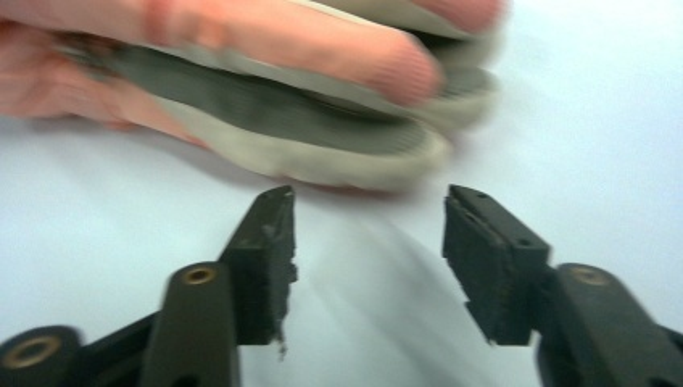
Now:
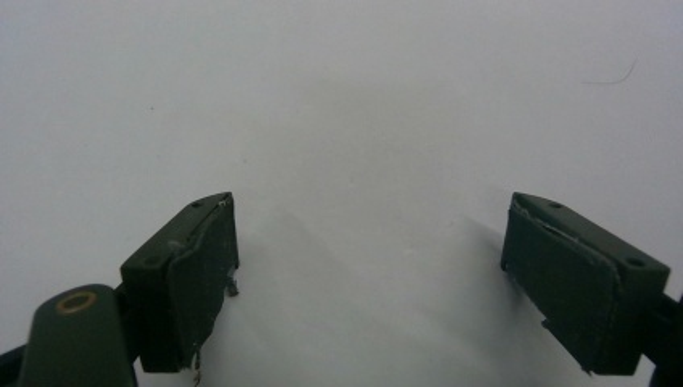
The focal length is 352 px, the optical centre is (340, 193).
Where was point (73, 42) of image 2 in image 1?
hidden
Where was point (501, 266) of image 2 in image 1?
on the gripper
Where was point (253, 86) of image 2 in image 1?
[471, 157]
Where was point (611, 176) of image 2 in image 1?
out of view
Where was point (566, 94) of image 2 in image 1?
out of view
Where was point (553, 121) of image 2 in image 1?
out of view
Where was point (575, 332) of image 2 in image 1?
on the gripper
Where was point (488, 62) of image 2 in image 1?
out of view
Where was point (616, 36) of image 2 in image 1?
out of view
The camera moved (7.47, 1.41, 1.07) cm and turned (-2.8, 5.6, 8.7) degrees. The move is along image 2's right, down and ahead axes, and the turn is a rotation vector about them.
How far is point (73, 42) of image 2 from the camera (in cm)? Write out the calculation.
In image 1: hidden, so can't triangulate
Depth ≈ 15.5 cm
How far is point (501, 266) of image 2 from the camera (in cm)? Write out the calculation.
In image 1: it moves with the camera, so can't triangulate
Depth ≈ 11.1 cm
